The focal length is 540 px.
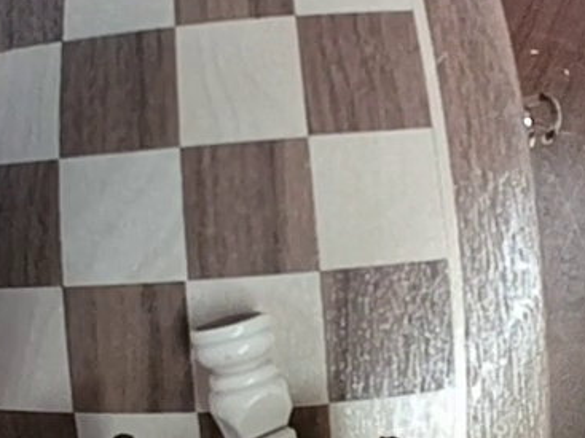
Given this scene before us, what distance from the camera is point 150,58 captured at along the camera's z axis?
0.401 ft

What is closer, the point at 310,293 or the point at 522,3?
the point at 310,293

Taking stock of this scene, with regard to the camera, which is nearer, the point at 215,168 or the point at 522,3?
the point at 215,168

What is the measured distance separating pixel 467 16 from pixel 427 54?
0.02m

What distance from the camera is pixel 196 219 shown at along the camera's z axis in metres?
0.12

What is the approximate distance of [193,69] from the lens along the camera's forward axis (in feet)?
0.40

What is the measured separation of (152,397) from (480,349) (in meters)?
0.08

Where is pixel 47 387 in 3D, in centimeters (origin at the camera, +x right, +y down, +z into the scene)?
(-5.8, 4.1, 11.5)

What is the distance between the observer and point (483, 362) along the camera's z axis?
119 mm

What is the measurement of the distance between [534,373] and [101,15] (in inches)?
5.50

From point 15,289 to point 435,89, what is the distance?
0.369ft

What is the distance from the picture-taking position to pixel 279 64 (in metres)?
0.12

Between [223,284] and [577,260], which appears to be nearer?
[223,284]

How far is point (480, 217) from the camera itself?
4.80 inches

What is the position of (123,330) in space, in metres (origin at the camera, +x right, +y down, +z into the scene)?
(-0.038, 0.026, 0.117)

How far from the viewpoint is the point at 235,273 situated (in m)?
0.12

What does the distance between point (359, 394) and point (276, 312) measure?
1.06 inches

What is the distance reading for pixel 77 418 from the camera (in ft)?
0.38

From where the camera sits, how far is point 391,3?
12.5 cm

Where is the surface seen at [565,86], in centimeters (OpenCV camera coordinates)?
(8.6, -4.0, 15.0)
